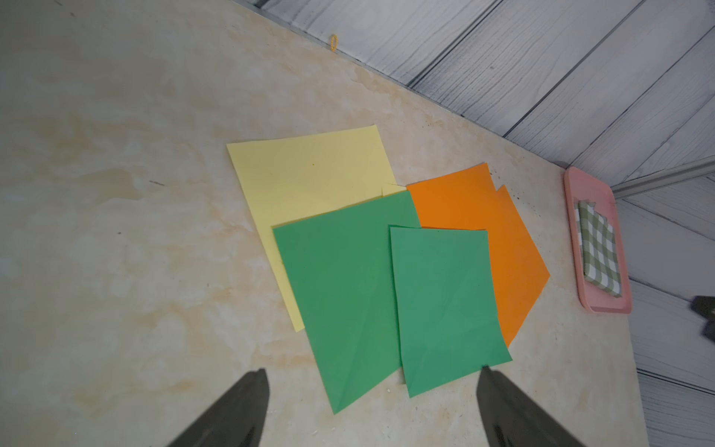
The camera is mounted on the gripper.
Which item is farther from the fingertips of the robot's gripper, the green paper at (450, 331) or the pale yellow paper at (301, 176)?
green paper
Would the gripper be described as being to the right of the orange paper at (458, 200)? Answer yes or no.
No.
To put the green paper at (450, 331) at the orange paper at (458, 200), which way in the frame must it move? Answer with up or down.
up
Would the fingertips move past the orange paper at (458, 200) with the gripper advancing 200 mm? Answer yes or no.
No.
